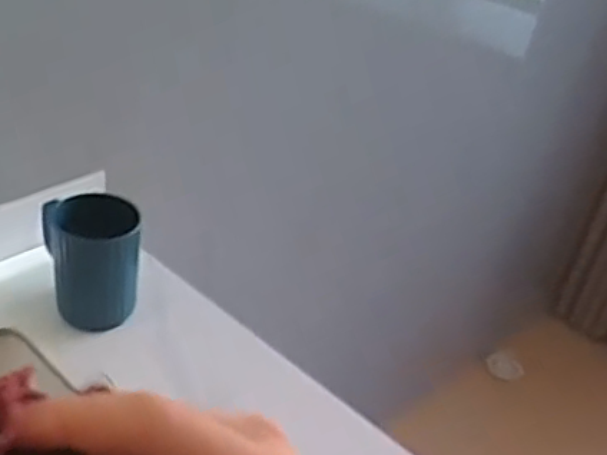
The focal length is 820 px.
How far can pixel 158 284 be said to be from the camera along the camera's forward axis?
82.2 centimetres

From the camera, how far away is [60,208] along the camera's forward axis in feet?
2.438

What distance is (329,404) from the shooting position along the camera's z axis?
0.742 meters

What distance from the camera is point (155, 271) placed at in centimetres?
84.7

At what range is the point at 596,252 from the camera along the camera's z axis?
2296 millimetres
